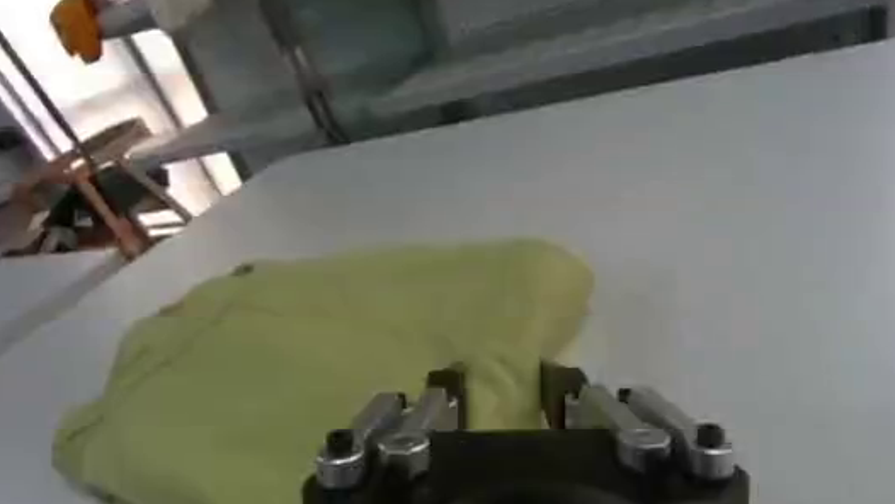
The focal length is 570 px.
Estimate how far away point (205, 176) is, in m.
2.57
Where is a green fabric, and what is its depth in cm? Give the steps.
Pixel: (177, 463)
Edge pixels: (120, 499), (556, 246)
Span in pixels = sqrt((556 - 120)^2 + (499 - 246)^2) = 504 px
True span ≈ 22.4 cm
Depth = focal length * true span / span in pixels = 570 * 22.4 / 504 = 25.3 cm
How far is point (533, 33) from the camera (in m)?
1.16
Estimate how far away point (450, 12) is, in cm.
136.1
